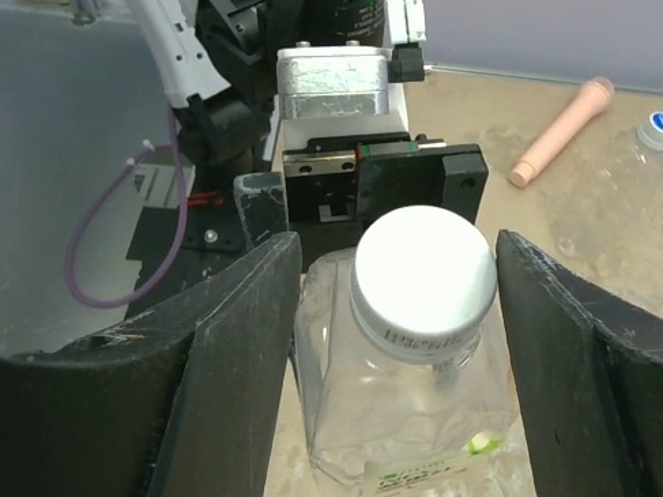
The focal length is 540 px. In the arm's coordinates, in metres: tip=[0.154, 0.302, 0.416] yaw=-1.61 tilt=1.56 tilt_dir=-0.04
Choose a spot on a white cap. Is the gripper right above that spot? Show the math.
White cap: at (424, 282)
Going straight down, the gripper lands at: (397, 242)
Error right in the image ≈ 0.007 m
Error up in the image ≈ -0.014 m
Image right, in the arm's axes = (cos(yaw), sin(yaw)) = (cos(-1.61), sin(-1.61)) = (-0.039, -0.999)
Image up, in the arm's axes = (-sin(yaw), cos(yaw)) = (0.999, -0.039)
Move = error right * image right + error up * image up = 0.007 * (-0.039, -0.999) + (-0.014) * (0.999, -0.039) = (-0.014, -0.006) m
New position = tip + move = (0.154, 0.302) + (-0.014, -0.006) = (0.140, 0.296) m
Length of the move = sqrt((-0.014)^2 + (-0.006)^2) = 0.015 m
Lined up (within 0.02 m)? 0.015 < 0.02, so yes
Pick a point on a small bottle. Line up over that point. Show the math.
Small bottle: at (626, 184)
Going straight down, the gripper lands at: (397, 242)
Error right in the image ≈ 0.263 m
Error up in the image ≈ 0.253 m
Image right, in the arm's axes = (cos(yaw), sin(yaw)) = (cos(-1.61), sin(-1.61)) = (-0.039, -0.999)
Image up, in the arm's axes = (-sin(yaw), cos(yaw)) = (0.999, -0.039)
Move = error right * image right + error up * image up = 0.263 * (-0.039, -0.999) + 0.253 * (0.999, -0.039) = (0.242, -0.273) m
New position = tip + move = (0.154, 0.302) + (0.242, -0.273) = (0.396, 0.029) m
Length of the move = sqrt(0.242^2 + (-0.273)^2) = 0.365 m
Already lined up (within 0.02 m)? 0.365 >= 0.02, so no
